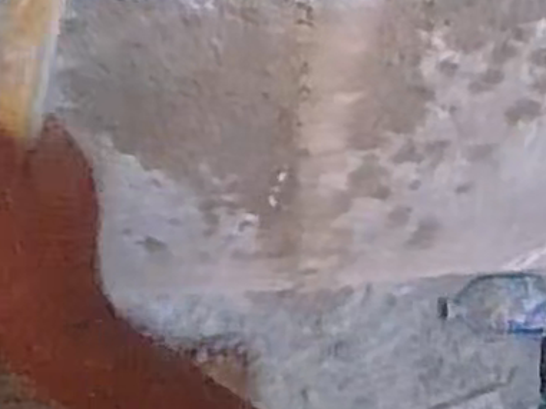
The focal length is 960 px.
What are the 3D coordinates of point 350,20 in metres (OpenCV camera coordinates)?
(0.045, -0.107, 0.557)

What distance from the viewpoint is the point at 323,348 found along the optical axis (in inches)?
54.79

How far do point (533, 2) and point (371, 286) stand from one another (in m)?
0.88

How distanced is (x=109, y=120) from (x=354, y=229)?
43.5 centimetres

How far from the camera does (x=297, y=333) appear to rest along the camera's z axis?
1390 millimetres

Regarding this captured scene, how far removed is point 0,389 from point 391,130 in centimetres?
83.2

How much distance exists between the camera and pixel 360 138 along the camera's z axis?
763 millimetres

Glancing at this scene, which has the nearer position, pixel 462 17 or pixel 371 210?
pixel 462 17

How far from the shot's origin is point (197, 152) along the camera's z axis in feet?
2.52

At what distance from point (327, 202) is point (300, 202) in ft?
0.09

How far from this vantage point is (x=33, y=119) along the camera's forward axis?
1.508ft

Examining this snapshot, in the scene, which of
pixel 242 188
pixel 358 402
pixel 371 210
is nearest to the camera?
pixel 242 188

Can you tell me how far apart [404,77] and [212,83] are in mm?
132

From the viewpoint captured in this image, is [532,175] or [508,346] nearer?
[532,175]

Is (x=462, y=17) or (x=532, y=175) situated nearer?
(x=462, y=17)

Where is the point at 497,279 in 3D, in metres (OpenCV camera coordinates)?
(0.323, 0.108, 1.359)

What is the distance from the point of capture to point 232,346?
1371 millimetres

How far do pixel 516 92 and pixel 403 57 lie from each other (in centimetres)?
11.4

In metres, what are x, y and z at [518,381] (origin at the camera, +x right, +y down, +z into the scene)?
(0.353, 0.254, 1.362)

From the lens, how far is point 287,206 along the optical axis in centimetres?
94.8

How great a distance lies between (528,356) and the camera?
1374 millimetres

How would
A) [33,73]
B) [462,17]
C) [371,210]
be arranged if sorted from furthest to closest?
[371,210]
[462,17]
[33,73]

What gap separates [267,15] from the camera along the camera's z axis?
0.55m
